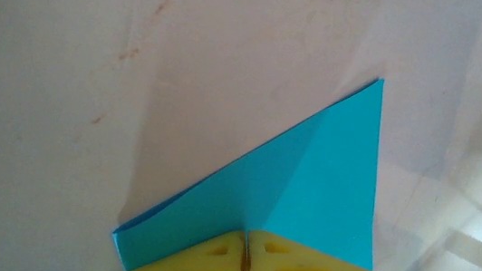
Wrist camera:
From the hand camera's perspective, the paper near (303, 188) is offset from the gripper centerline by 0.3 inches up.
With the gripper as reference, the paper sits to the right.
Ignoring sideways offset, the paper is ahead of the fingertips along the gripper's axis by 0.7 inches.
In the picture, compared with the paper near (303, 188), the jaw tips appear lower.
